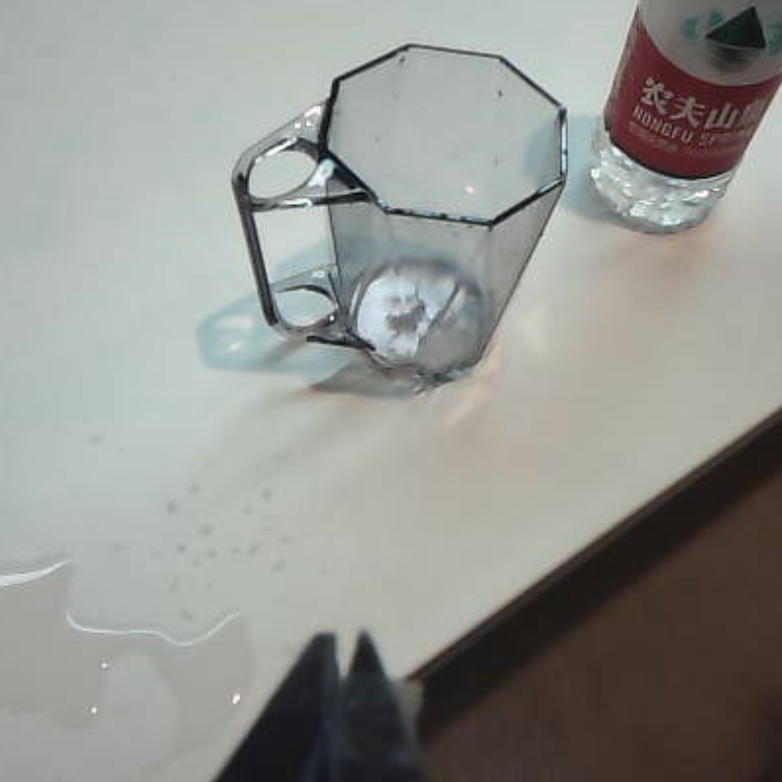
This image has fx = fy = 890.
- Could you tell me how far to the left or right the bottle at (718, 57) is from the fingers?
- right 114 millimeters
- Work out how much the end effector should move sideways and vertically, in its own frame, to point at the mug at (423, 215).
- right 6 millimeters, down 24 millimeters
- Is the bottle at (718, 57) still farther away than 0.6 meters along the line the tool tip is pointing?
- no
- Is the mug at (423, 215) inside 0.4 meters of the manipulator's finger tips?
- yes
